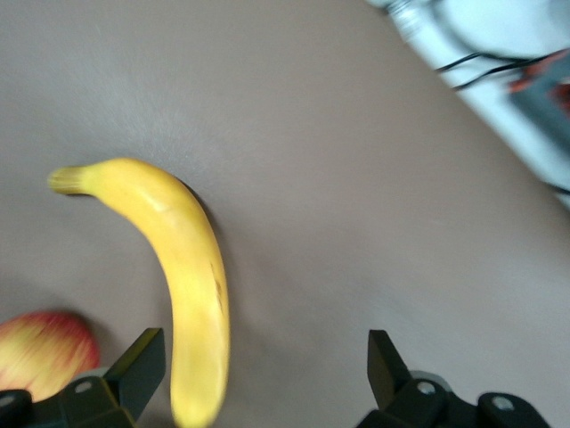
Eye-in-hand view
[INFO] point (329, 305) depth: 10 inches
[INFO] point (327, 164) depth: 10 inches
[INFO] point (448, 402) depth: 4 inches
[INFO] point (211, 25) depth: 9 inches
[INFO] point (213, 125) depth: 9 inches
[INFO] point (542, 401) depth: 11 inches
